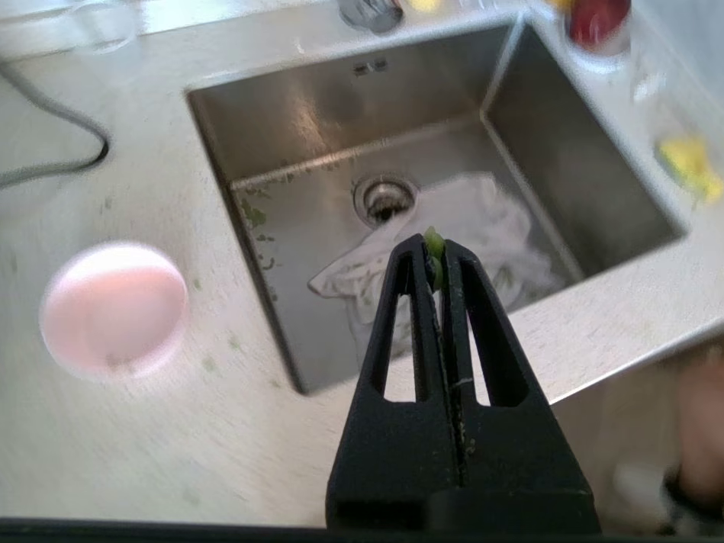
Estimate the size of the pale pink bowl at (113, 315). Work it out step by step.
Real span ≈ 13.0 cm
Edges: (113, 242), (113, 380)
Span in the image = 380 - 242 = 138 px
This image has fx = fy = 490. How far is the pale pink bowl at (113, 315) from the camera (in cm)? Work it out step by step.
Depth = focal length × real span / span in the image = 490 × 13.0 / 138 = 46.2 cm
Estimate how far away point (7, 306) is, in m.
0.47
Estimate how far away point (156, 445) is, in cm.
43.4
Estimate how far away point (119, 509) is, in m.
0.41
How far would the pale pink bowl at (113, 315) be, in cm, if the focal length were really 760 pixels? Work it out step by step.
Depth = focal length × real span / span in the image = 760 × 13.0 / 138 = 71.6 cm
